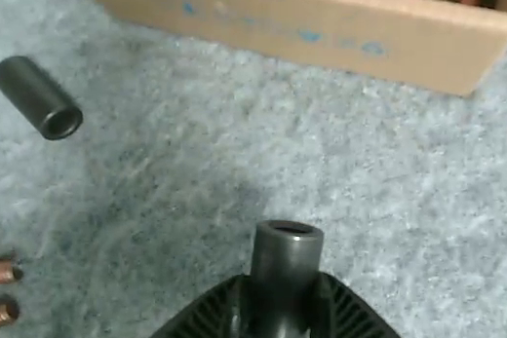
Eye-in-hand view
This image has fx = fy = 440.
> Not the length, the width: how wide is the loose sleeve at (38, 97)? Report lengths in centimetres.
1.8 centimeters
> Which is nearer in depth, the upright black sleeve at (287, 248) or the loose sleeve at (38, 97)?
the upright black sleeve
